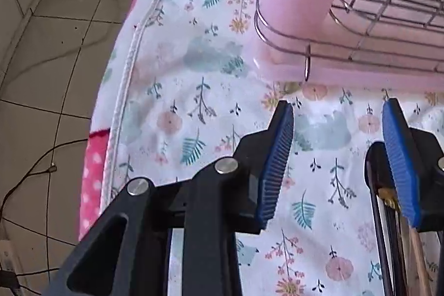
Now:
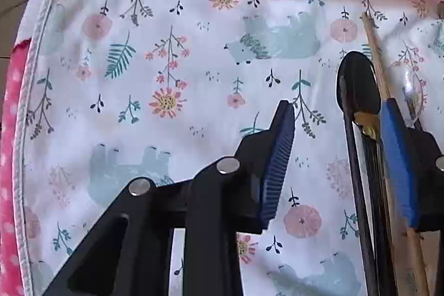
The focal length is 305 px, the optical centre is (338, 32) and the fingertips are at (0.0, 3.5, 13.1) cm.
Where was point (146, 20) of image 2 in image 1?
[211, 119]
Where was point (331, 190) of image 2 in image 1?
[360, 246]
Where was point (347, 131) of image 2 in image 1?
[373, 203]
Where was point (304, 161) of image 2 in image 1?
[340, 225]
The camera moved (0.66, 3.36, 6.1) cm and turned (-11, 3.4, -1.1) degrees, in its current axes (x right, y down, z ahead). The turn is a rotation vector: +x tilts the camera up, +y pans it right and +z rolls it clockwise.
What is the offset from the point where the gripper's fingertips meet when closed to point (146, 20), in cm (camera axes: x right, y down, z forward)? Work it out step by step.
Match in image 1: (211, 119)
Lens distortion: too large to triangulate
Depth by eye ≈ 17.2 cm
Right of the camera ≈ -12.7 cm
Down from the camera ≈ -0.8 cm
Offset = (right, down, depth) - fingertips = (-12.7, -0.8, 17.2) - (0.0, 3.5, 13.1) = (-12.7, -4.3, 4.1) cm
Between the fingers? no
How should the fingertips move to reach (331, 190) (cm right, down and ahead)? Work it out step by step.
Match in image 1: (360, 246)
Lens distortion: too large to triangulate
Depth by eye ≈ 16.6 cm
Right of the camera ≈ -0.5 cm
Down from the camera ≈ 9.6 cm
Offset = (right, down, depth) - fingertips = (-0.5, 9.6, 16.6) - (0.0, 3.5, 13.1) = (-0.5, 6.1, 3.5) cm
Between the fingers? no
